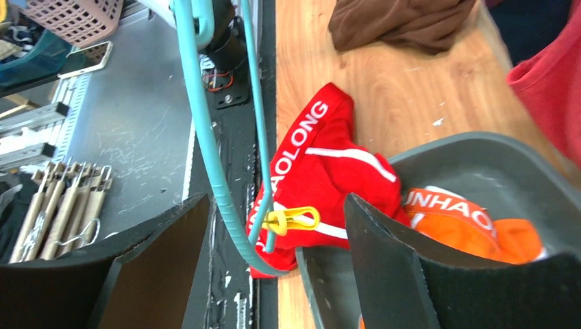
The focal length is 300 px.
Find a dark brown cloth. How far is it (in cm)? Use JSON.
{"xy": [420, 23], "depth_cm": 40.9}
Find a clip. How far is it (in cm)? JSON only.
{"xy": [285, 219], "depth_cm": 21.6}
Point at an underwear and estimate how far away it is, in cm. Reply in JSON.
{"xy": [323, 168], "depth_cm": 34.6}
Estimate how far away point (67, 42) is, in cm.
83.1
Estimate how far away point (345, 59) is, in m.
0.47
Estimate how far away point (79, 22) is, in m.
0.72
